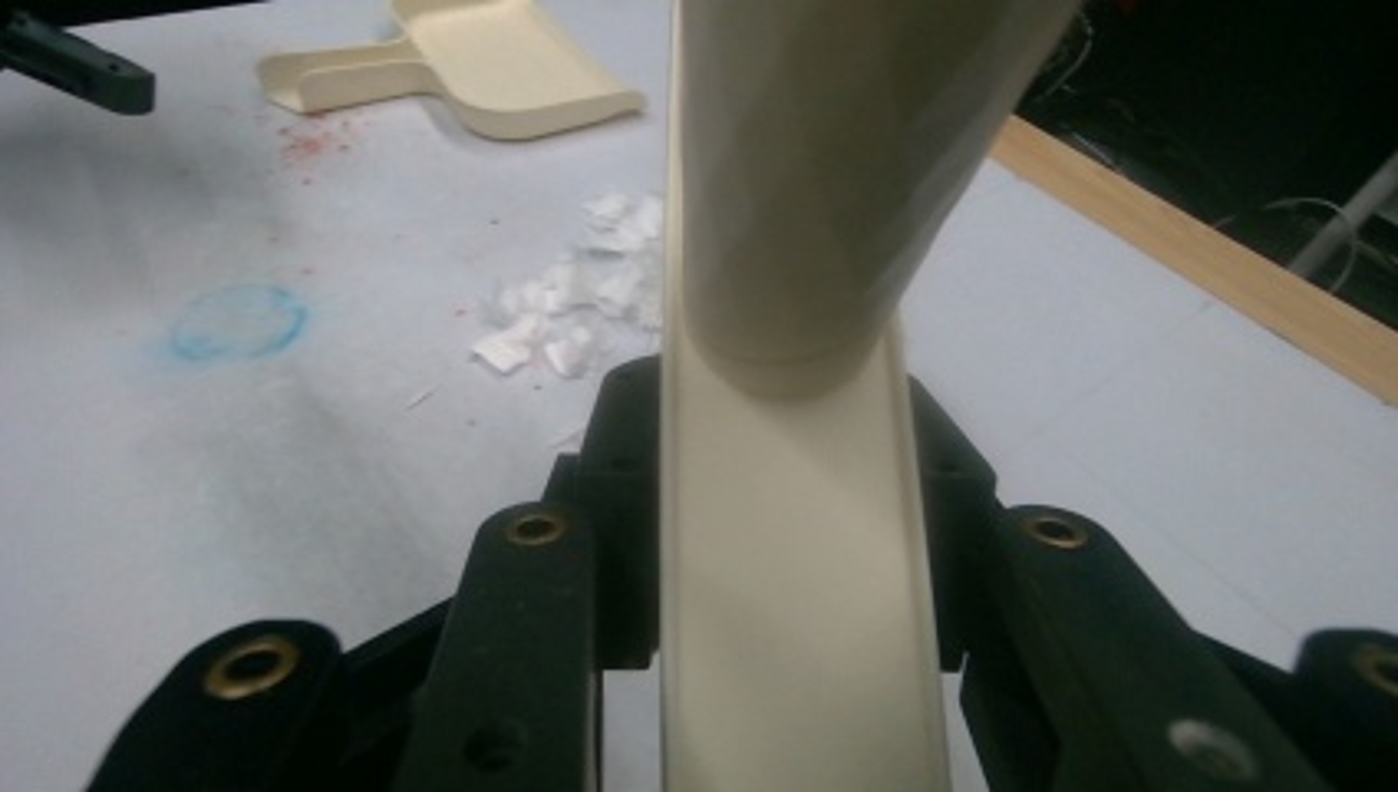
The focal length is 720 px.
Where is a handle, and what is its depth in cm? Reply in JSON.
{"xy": [357, 74], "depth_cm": 38.6}
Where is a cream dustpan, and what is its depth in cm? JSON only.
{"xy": [483, 54], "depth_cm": 44.4}
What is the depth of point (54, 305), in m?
0.284
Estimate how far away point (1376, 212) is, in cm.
124.5
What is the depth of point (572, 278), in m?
0.319
